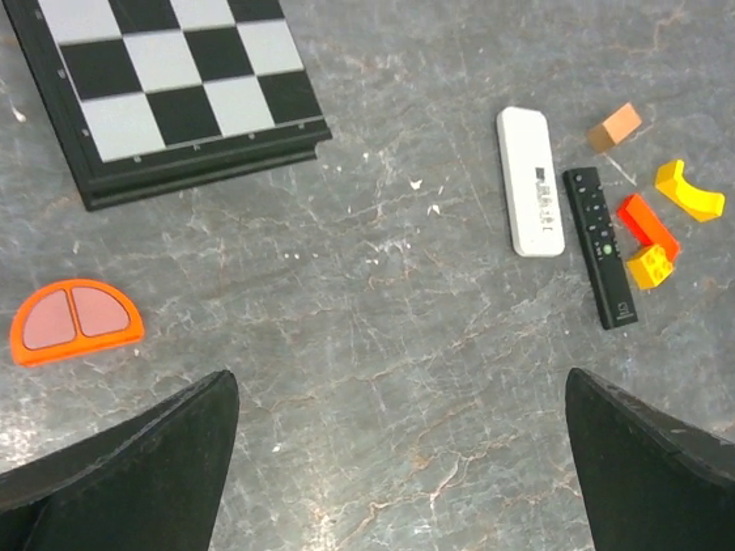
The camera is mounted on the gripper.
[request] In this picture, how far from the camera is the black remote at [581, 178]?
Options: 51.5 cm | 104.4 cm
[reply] 51.5 cm
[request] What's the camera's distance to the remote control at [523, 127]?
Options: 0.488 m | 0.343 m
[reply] 0.488 m
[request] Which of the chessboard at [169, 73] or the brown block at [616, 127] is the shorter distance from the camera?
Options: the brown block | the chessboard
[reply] the chessboard
